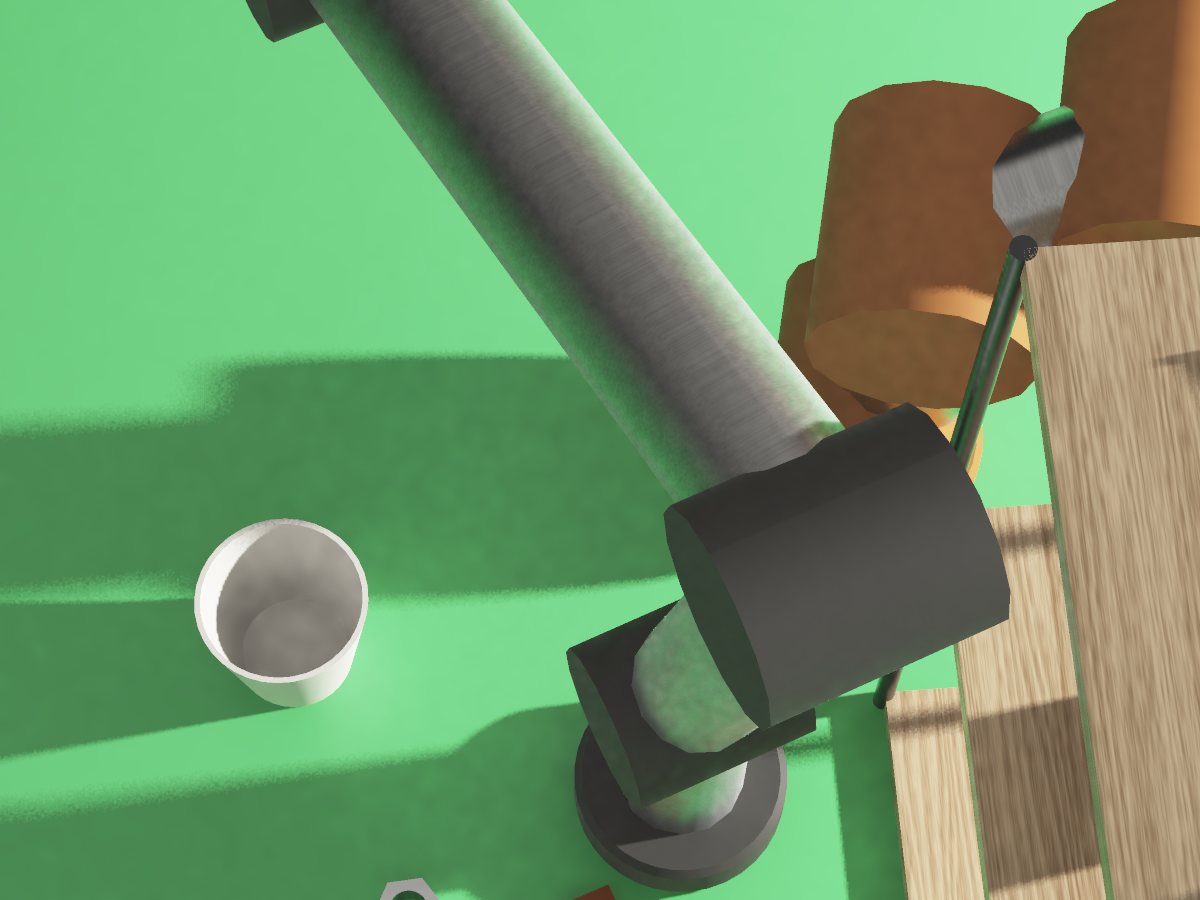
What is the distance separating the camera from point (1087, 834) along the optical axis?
1334 millimetres

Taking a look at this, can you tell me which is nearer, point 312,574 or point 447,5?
point 447,5

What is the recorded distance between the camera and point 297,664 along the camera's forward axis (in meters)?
1.662

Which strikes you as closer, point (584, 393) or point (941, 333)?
point (941, 333)

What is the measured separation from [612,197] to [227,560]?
532 millimetres

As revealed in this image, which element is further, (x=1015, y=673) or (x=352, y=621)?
(x=352, y=621)

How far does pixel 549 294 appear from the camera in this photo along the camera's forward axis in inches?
44.96

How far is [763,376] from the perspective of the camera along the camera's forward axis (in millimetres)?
1089

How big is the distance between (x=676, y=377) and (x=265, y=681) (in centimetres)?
53.9

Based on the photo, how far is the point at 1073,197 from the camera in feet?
4.316

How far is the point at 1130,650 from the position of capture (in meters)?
1.075

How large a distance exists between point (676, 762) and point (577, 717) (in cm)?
22.5

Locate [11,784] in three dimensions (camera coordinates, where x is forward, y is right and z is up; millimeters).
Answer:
(1640, -319, -182)

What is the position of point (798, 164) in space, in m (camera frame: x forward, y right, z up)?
(1.785, 0.117, 0.169)

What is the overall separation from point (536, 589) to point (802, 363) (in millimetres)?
207

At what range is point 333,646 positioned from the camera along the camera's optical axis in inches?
65.61

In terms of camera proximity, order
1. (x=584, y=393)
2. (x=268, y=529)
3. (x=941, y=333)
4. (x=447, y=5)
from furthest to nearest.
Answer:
(x=584, y=393) > (x=268, y=529) > (x=941, y=333) > (x=447, y=5)

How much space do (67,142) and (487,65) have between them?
657 mm

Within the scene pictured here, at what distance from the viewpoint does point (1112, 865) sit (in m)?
1.046

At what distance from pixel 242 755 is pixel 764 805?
28.6 cm

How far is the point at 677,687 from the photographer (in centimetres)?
129.7

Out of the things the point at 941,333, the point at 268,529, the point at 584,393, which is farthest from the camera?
the point at 584,393

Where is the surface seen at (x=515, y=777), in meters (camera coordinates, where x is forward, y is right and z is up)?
(1.643, -0.046, -0.178)
